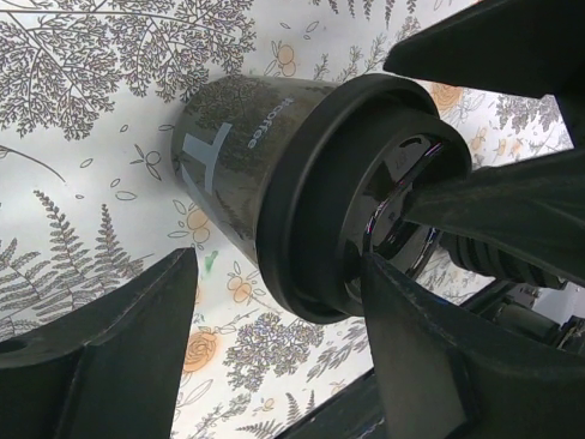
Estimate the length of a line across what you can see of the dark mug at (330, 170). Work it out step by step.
Real span ≈ 10.2 cm
Endpoints: (253, 77), (416, 275)
Span in pixels = sqrt((416 - 253)^2 + (275 - 77)^2) = 256 px
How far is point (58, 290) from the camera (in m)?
0.206
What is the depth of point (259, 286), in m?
0.284
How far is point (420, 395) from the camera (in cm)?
8.6
